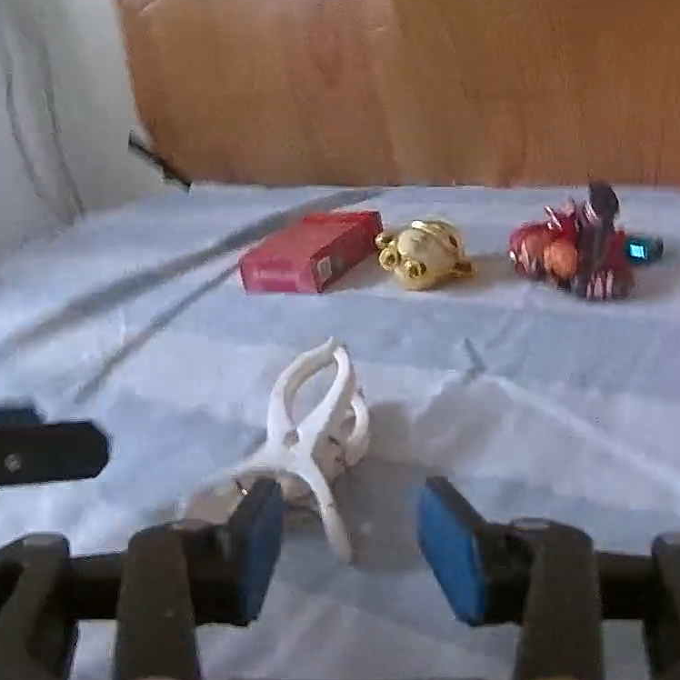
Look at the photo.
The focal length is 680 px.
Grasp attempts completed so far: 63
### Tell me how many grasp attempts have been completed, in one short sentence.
63 grasp attempts have been completed.

### Do you know how wide the gold toy near (x=424, y=255) is? In cm, please.
4.8 cm, roughly.

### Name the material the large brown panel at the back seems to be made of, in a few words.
Wood or wood-look board

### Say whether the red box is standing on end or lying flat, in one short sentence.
The red box is lying flat.

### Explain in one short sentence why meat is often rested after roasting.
Resting lets the juices settle back into the meat so it stays moist when cut.

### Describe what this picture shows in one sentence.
A gripper with blue-padded jaws reaches toward a white claw-like clip on a pale bluish sheet, with a red box, a gold ornament-like object and a reddish figure behind it.

